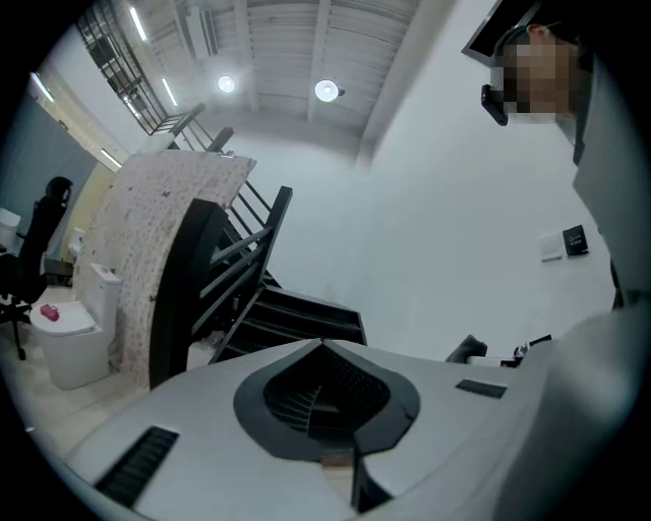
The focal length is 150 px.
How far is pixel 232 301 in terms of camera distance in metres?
1.475

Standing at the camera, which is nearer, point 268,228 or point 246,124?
point 268,228

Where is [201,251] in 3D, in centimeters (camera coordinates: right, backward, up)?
(-57.0, -60.0, 1.5)

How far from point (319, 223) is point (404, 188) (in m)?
1.788

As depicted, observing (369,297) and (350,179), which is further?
(350,179)

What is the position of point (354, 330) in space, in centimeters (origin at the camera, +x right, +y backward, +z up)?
(30.7, -149.6, -78.5)

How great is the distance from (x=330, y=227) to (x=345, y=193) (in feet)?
2.920

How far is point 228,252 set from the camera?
0.933 metres

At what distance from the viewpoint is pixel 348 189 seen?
325.0cm

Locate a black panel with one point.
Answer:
[576, 238]

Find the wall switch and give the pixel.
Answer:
(552, 246)

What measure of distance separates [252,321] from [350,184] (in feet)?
10.629

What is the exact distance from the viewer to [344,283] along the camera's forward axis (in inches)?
110.11

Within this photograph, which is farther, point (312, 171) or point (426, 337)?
point (312, 171)

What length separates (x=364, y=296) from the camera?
5.863 ft

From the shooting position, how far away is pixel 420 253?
1017mm

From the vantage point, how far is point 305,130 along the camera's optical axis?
11.334 feet

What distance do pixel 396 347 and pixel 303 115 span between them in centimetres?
553.0

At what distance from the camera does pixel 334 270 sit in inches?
112.10
